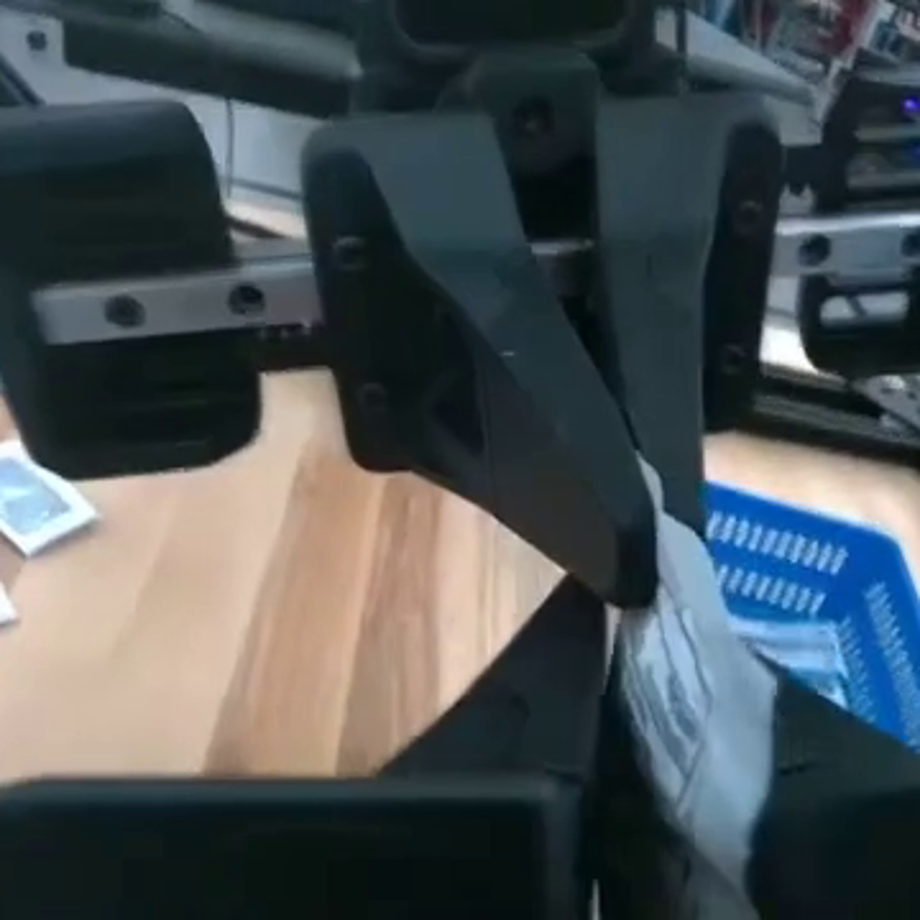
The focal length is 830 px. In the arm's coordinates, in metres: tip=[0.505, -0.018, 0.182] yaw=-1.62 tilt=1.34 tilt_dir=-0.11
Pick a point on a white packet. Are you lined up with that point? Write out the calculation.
White packet: pixel (681, 670)
Where the gripper would land if lowered vertically: (612, 602)
Offset right in the picture ≈ -0.002 m
Offset up in the picture ≈ -0.027 m
Picture right, in the arm's axes = (cos(yaw), sin(yaw)) = (cos(-1.62), sin(-1.62)) = (-0.049, -0.999)
Picture up, in the arm's axes = (-sin(yaw), cos(yaw)) = (0.999, -0.049)
Move = offset right · picture right + offset up · picture up = -0.002 · (-0.049, -0.999) + (-0.027) · (0.999, -0.049) = (-0.027, 0.003) m
Goal = tip + move = (0.505, -0.018) + (-0.027, 0.003) = (0.478, -0.015) m
Length of the move = √((-0.027)² + 0.003²) = 0.027 m
Lined up (within 0.02 m)? 0.027 ≥ 0.02, so no
